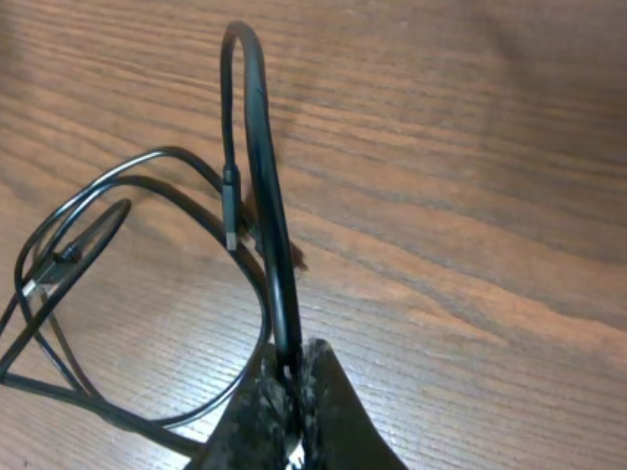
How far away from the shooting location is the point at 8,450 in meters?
0.272

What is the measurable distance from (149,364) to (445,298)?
6.23 inches

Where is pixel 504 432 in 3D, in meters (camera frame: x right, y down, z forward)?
(0.082, 0.086, 0.214)

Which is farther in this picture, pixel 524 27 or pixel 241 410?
pixel 524 27

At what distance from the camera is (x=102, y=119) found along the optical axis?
27.2 cm

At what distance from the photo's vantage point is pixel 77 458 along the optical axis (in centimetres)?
26.1

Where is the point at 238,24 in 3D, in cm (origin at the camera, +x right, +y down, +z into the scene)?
(-4.0, -11.3, 25.0)

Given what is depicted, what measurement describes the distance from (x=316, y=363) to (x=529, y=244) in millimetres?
161

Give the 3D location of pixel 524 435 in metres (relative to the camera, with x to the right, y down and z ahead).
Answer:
(0.090, 0.086, 0.212)

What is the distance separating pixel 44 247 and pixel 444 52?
9.71 inches

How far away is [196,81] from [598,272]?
21.7 cm

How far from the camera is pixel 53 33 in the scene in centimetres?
28.4

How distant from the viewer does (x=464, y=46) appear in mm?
227

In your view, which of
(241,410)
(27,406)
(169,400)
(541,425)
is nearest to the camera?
(241,410)

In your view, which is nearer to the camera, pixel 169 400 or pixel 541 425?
pixel 541 425

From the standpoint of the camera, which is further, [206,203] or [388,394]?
[206,203]

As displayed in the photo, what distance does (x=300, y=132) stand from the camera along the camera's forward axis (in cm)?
24.3

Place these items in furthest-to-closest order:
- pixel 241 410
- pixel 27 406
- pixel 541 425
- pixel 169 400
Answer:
pixel 27 406
pixel 169 400
pixel 541 425
pixel 241 410

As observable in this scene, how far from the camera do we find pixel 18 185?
28.3cm

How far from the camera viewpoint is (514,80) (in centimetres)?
22.1

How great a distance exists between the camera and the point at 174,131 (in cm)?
26.0

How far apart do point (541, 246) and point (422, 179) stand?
0.059 m

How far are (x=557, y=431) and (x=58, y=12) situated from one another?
1.159ft
